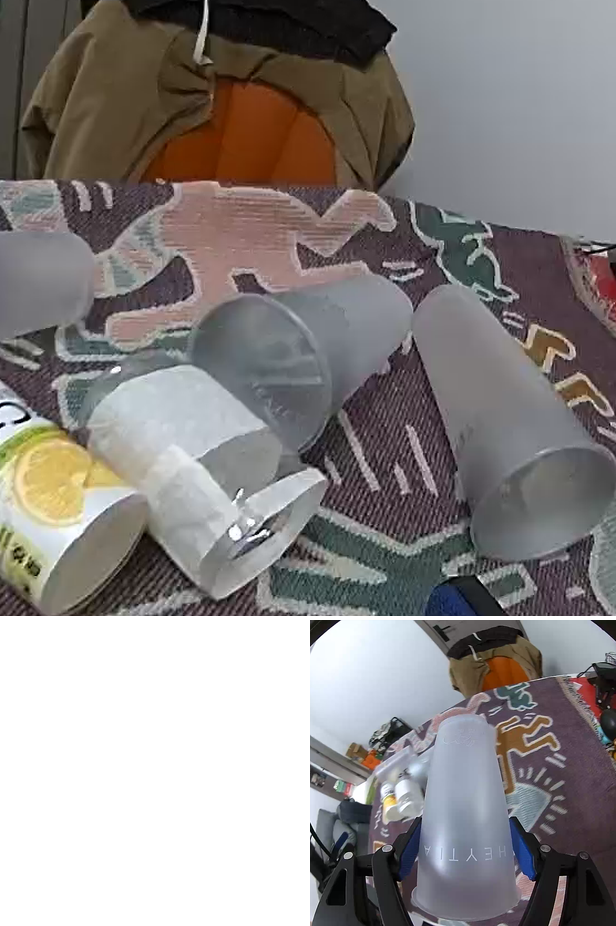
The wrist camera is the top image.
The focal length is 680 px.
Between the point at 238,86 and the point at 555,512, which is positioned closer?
the point at 555,512

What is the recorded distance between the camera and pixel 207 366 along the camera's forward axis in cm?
36.2

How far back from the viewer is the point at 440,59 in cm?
147.5

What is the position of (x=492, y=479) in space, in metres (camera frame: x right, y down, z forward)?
(0.095, 0.081, 0.325)

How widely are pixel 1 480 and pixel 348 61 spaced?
3.253 ft

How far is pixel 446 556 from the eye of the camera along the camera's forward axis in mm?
347

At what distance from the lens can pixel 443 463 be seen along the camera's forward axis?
1.336 ft

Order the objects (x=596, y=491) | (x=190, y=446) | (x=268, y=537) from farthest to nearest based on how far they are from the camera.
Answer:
1. (x=596, y=491)
2. (x=268, y=537)
3. (x=190, y=446)

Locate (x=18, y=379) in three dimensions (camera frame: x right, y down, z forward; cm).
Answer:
(-16.0, 3.9, 35.5)

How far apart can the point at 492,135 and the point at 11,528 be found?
1.32 meters

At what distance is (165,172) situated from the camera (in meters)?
1.14

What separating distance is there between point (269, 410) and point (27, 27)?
1.51m

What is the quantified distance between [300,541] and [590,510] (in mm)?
165

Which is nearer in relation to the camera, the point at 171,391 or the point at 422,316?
the point at 171,391

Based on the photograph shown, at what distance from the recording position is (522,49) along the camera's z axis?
1262 millimetres

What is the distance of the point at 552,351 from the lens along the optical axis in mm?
567

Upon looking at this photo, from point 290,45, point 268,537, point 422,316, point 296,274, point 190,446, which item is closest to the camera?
point 190,446

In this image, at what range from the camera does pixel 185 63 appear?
3.387ft

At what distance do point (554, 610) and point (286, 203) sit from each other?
360 millimetres

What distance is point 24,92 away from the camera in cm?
158.0

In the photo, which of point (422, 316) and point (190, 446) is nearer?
point (190, 446)

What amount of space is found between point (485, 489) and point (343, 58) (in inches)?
35.53

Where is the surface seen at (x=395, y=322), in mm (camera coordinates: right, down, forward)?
(57, 9, 437)
